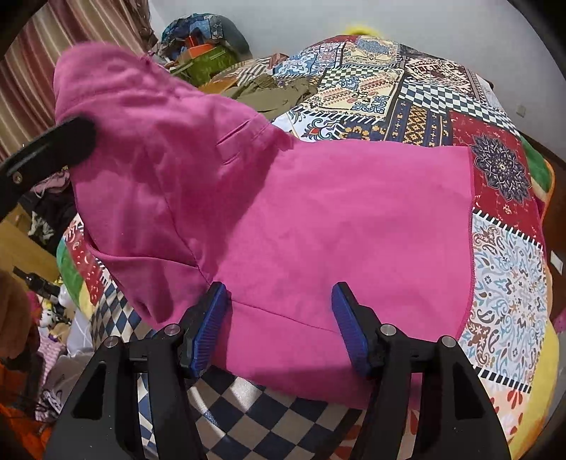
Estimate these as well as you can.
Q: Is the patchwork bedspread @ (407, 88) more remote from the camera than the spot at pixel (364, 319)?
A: yep
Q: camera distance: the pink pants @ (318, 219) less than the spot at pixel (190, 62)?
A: yep
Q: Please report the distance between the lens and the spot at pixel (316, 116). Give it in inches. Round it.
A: 11 in
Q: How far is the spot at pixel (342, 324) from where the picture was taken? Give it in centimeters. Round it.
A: 9 cm
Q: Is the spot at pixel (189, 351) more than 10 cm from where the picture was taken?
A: nope
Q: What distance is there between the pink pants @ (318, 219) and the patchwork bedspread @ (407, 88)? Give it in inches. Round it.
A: 13 in
